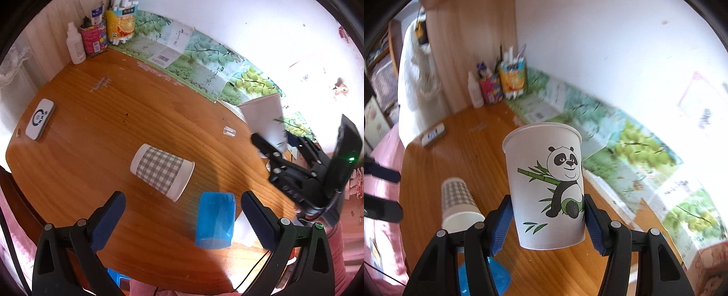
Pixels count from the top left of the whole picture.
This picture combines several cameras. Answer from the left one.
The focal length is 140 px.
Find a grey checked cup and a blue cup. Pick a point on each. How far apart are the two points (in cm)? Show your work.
Grey checked cup: pixel (161, 171), depth ≈ 19.4 cm
Blue cup: pixel (216, 220), depth ≈ 20.7 cm
Difference across the image ≈ 12.1 cm
Depth difference = 20.7 − 19.4 = 1.3 cm
Total distance = √(difference across the image² + depth difference²) = √(12.1² + 1.3²) = 12.2 cm
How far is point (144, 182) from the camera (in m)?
0.24
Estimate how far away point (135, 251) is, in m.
0.20
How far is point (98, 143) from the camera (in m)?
0.23
